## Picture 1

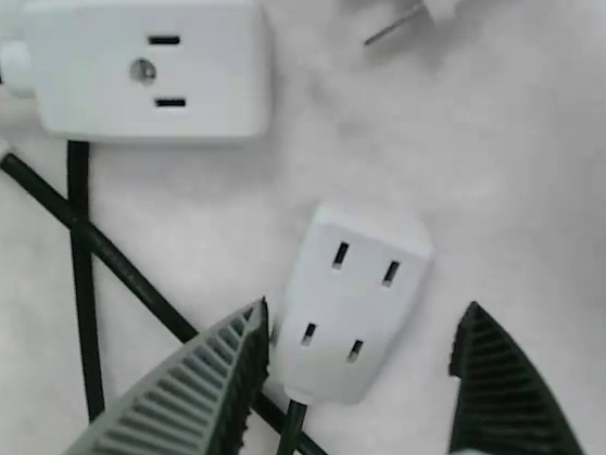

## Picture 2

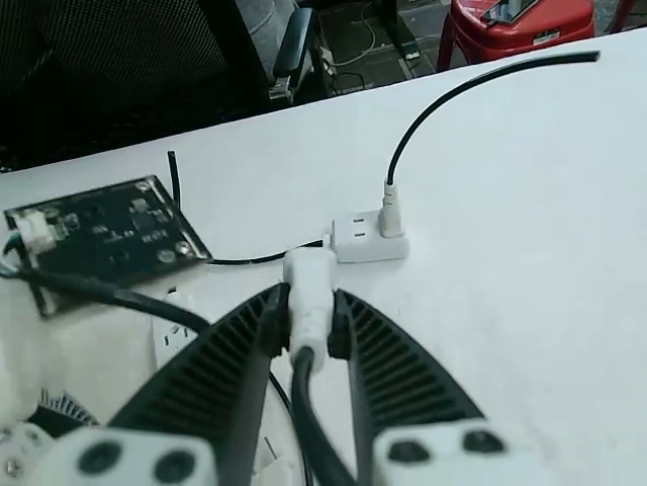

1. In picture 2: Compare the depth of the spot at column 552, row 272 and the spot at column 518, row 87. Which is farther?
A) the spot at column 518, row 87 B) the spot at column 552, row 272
A
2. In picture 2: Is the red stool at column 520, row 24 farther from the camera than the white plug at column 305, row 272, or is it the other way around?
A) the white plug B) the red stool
B
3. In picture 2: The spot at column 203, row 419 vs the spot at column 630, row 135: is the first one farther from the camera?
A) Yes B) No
B
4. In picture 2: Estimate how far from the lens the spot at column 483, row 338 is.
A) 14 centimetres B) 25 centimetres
B
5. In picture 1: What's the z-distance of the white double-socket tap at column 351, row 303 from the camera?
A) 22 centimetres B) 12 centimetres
B
